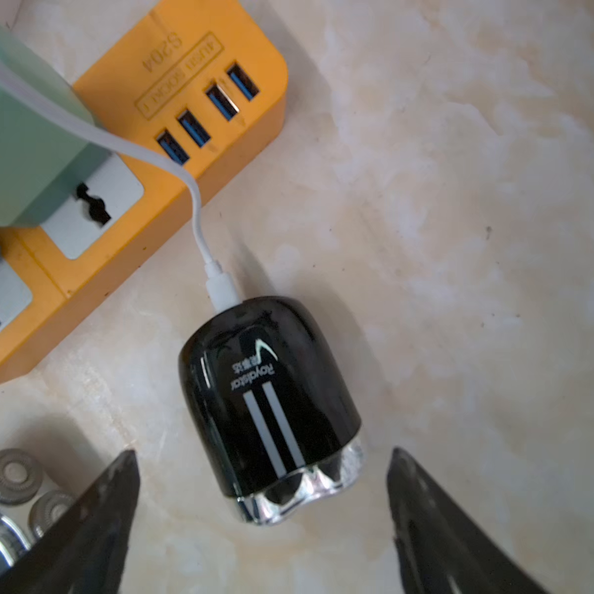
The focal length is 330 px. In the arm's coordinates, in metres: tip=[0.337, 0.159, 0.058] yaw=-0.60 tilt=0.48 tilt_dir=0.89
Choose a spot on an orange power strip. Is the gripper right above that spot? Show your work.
Orange power strip: at (179, 58)
Where the gripper would land: (262, 455)
Offset right in the picture ≈ -0.028 m
Offset up in the picture ≈ 0.120 m
Picture right, in the arm's axes = (cos(yaw), sin(yaw)) = (cos(-0.60), sin(-0.60)) = (0.825, -0.565)
Picture up, in the arm's axes = (-sin(yaw), cos(yaw)) = (0.565, 0.825)
Move = offset right · picture right + offset up · picture up = -0.028 · (0.825, -0.565) + 0.120 · (0.565, 0.825) = (0.045, 0.115) m
Target = tip + move = (0.337, 0.159) + (0.045, 0.115) = (0.382, 0.274) m
Length of the move = √(0.045² + 0.115²) = 0.123 m
Lined up (within 0.02 m)? 0.123 ≥ 0.02, so no
